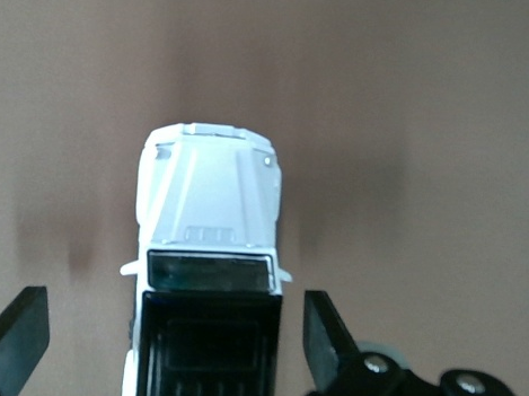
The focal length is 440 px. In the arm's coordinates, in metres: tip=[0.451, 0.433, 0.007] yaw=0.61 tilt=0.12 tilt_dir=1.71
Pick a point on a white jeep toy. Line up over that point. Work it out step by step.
White jeep toy: at (203, 330)
Spot straight below the gripper: (179, 298)
Error right in the image: about 0.008 m
Error up in the image: about 0.002 m
Image right, in the arm's axes = (cos(yaw), sin(yaw)) = (cos(0.61), sin(0.61)) = (0.820, 0.573)
Image up, in the arm's axes = (-sin(yaw), cos(yaw)) = (-0.573, 0.820)
Move = error right * image right + error up * image up = 0.008 * (0.820, 0.573) + 0.002 * (-0.573, 0.820) = (0.005, 0.006) m
Target = tip + move = (0.451, 0.433) + (0.005, 0.006) = (0.456, 0.439) m
Length of the move = sqrt(0.005^2 + 0.006^2) = 0.008 m
Lined up before moving (within 0.02 m)? 0.008 < 0.02, so yes
